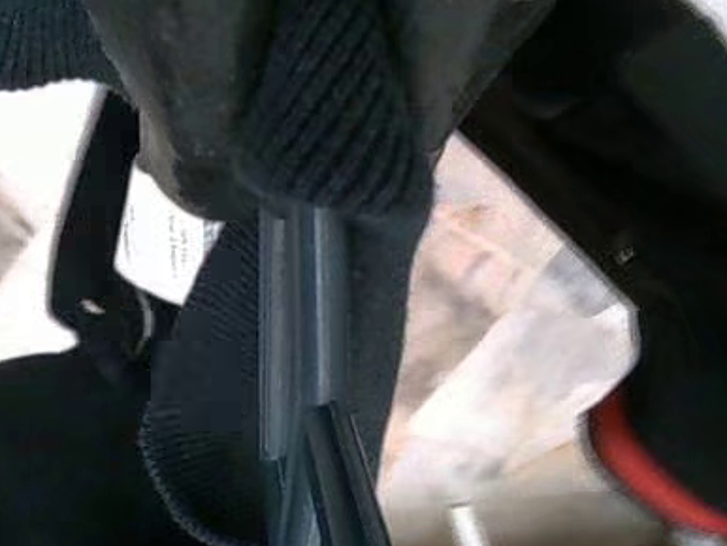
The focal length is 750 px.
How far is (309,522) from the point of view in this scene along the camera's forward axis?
0.115 metres

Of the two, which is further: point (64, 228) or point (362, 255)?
point (64, 228)

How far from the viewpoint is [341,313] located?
0.100 meters

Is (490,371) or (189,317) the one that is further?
(490,371)

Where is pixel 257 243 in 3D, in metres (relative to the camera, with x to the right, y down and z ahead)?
(-0.016, -0.004, 0.111)

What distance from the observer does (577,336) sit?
1.230 meters

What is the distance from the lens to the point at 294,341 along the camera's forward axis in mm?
105

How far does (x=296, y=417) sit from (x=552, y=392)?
1258mm

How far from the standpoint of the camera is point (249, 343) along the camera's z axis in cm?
12.3

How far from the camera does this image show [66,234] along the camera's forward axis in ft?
0.657

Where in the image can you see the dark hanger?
(309,420)

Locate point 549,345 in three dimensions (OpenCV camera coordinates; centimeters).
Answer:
(28.9, 11.5, 122.8)

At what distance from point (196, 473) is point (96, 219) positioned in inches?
3.63

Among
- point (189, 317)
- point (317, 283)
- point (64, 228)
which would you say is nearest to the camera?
point (317, 283)

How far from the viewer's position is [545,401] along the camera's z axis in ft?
4.333

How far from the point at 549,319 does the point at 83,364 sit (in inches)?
41.42

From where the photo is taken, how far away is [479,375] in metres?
1.239
